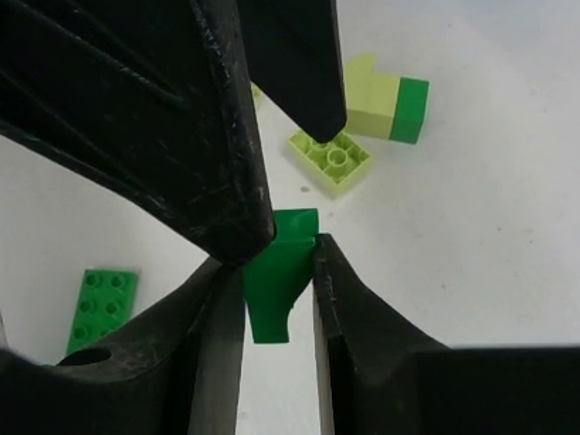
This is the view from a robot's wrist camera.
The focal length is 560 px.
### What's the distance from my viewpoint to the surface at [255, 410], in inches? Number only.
12.8

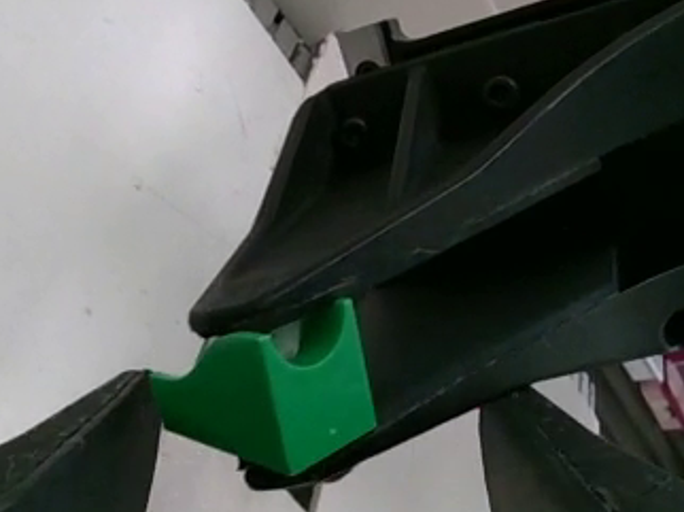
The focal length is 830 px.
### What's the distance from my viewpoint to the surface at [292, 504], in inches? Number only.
20.0

